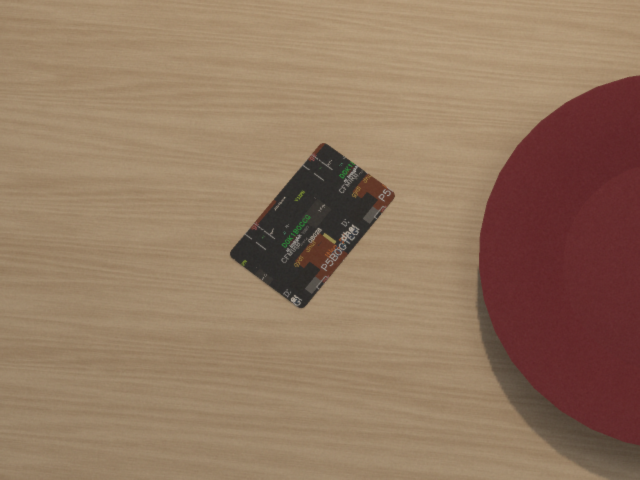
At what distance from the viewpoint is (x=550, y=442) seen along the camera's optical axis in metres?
1.192

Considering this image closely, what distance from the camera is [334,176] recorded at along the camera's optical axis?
49.26 inches

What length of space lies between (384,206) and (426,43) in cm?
10.3

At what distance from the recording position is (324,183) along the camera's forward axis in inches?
49.22

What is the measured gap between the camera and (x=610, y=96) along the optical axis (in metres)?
1.233

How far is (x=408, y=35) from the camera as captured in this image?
1.277m

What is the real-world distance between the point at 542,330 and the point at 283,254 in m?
0.152

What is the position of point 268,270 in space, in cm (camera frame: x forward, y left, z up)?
(123.6, 2.9, -1.7)

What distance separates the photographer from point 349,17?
1284 millimetres

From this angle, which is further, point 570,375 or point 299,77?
point 299,77

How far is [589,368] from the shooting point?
1.194 meters

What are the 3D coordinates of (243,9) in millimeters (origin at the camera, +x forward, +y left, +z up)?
(1290, 45, 135)

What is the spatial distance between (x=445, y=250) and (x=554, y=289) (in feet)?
0.215

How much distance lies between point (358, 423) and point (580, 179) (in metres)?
0.185

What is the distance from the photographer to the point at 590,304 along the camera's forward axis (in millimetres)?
1212

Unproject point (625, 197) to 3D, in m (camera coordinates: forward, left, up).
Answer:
(1.230, -0.170, 0.024)

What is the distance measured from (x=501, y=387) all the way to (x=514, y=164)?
0.407ft

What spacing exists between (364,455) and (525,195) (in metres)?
0.170

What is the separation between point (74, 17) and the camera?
129.7 cm
